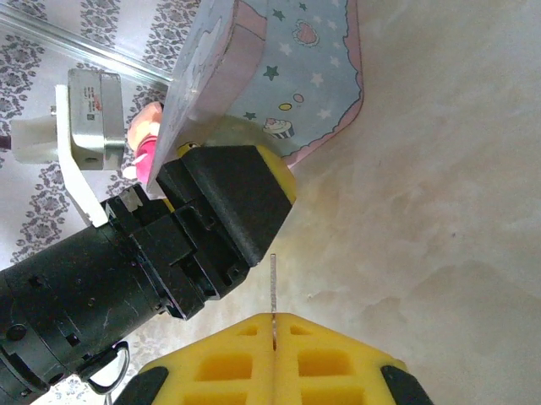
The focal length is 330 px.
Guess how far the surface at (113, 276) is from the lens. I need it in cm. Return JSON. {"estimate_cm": 14.3}
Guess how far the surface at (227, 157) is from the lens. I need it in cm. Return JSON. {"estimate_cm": 15.3}
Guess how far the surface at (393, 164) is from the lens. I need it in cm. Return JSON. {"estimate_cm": 13.9}
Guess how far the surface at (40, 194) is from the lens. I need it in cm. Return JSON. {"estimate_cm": 69.5}
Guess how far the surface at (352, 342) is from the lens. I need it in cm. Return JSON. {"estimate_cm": 7.3}
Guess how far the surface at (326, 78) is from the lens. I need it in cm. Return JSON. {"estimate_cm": 15.2}
